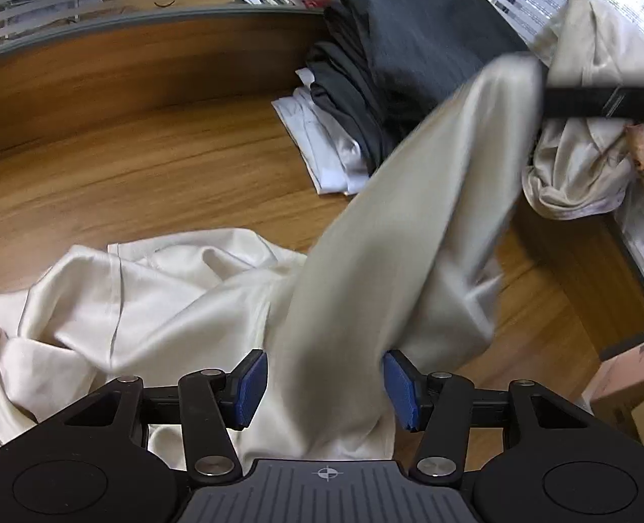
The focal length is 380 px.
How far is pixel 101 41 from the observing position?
31.8 centimetres

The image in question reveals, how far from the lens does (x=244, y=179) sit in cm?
42.7

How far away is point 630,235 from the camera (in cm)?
40.1

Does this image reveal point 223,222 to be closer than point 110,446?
No

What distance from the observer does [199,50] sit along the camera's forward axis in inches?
15.85

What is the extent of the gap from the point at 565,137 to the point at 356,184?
27.2 cm

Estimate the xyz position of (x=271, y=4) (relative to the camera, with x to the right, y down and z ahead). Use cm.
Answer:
(-6.5, -32.9, 39.9)

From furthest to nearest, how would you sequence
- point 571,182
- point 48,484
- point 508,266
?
point 508,266, point 571,182, point 48,484

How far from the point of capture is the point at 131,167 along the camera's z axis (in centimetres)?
38.9

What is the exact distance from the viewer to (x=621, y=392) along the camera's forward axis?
47.9 centimetres

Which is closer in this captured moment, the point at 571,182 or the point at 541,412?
the point at 541,412

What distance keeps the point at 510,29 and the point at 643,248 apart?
0.36 m

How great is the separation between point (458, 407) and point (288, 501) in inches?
1.82

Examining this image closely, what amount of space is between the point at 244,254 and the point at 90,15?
328mm

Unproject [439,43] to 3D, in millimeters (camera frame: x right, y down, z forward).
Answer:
(134, -251, 366)

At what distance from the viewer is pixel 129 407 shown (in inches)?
2.91

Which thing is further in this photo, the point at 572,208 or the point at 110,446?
the point at 572,208

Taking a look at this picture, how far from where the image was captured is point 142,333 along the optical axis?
0.875ft

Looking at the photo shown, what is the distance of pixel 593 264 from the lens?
45.5 centimetres

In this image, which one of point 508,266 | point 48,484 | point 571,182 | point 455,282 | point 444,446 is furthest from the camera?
point 508,266

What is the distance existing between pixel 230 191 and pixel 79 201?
17.5 centimetres

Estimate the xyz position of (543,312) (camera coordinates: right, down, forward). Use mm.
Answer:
(314, 72, 468)

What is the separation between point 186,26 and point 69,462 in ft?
1.51
